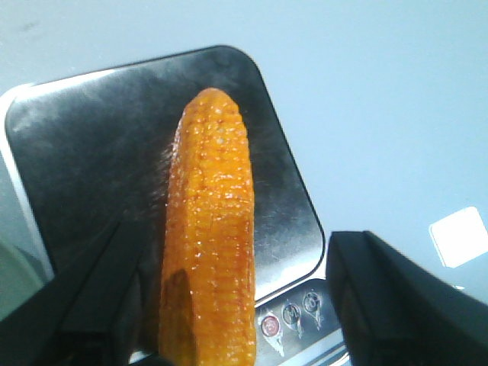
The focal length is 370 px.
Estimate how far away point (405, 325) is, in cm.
7.7
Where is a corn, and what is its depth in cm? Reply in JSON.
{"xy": [207, 329], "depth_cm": 14.6}
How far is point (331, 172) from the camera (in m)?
0.271
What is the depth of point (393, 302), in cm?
8.3
